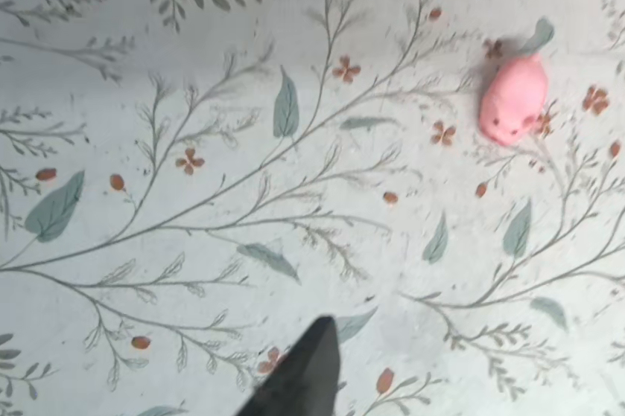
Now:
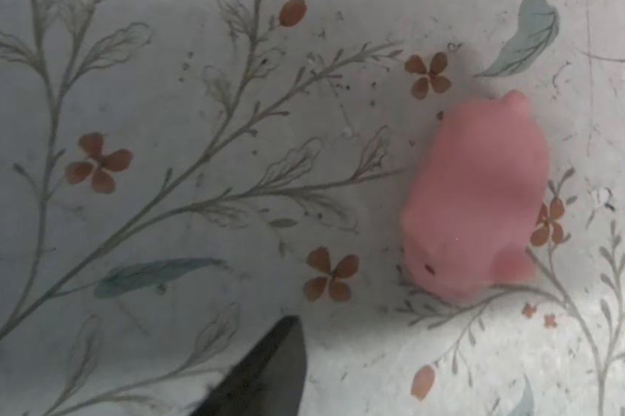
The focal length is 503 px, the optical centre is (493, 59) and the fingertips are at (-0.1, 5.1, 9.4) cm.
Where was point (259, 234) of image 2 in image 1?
[413, 111]
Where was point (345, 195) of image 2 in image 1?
[452, 98]
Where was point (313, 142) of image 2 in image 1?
[439, 72]
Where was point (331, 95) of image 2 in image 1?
[449, 52]
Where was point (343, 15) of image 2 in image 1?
[457, 17]
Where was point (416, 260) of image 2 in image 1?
[483, 131]
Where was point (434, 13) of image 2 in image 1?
[497, 21]
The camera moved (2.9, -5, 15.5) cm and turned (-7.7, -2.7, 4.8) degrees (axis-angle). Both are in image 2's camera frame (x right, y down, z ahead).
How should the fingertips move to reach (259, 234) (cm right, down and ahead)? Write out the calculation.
In image 1: (413, 111)
Lens distortion: small
Corrected for the turn = (413, 111) rotated by (7.7, 2.7, -4.8) degrees = (439, 49)
Disparity in y = 49 - 234 = -185 px
Pixels from centre = 49 - 59 = -10 px
Depth = (focal length * move down - pixels from centre * move ahead) / disparity = (503 * (-5) - (-10) * 15.5) / (-185) = (-2515 - (-155)) / (-185) = -2360 / (-185) = 12.8 cm
Right of the camera ≈ -6.0 cm
Down from the camera ≈ 4.2 cm
Offset = (right, down, depth) - fingertips = (-6.0, 4.2, 12.8) - (-0.1, 5.1, 9.4) = (-5.9, -0.9, 3.4) cm
Between the fingers? no
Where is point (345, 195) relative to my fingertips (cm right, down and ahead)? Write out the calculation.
In image 1: (452, 98)
Lens distortion: small
Corrected for the turn = (452, 98) rotated by (7.7, 2.7, -4.8) degrees = (476, 33)
Disparity in y = 33 - 195 = -162 px
Pixels from centre = 33 - 59 = -26 px
Depth = (focal length * move down - pixels from centre * move ahead) / disparity = (503 * (-5) - (-26) * 15.5) / (-162) = (-2515 - (-403)) / (-162) = -2112 / (-162) = 13.0 cm
Right of the camera ≈ -3.9 cm
Down from the camera ≈ 3.3 cm
Offset = (right, down, depth) - fingertips = (-3.9, 3.3, 13.0) - (-0.1, 5.1, 9.4) = (-3.8, -1.8, 3.6) cm
Between the fingers? no
